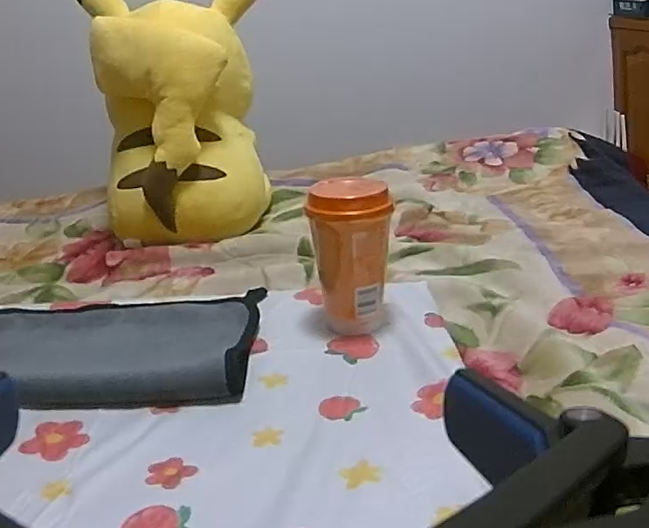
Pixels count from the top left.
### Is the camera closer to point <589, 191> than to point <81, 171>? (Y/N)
Y

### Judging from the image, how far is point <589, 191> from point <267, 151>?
1127 mm

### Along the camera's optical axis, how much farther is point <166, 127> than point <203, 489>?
419 mm

